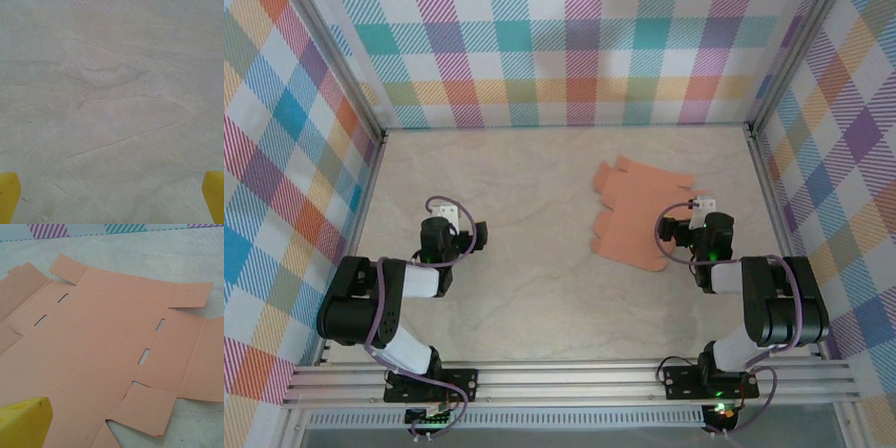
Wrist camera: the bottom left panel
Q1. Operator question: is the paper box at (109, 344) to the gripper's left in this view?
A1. Yes.

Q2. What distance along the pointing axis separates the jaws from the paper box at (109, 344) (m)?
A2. 0.106 m.

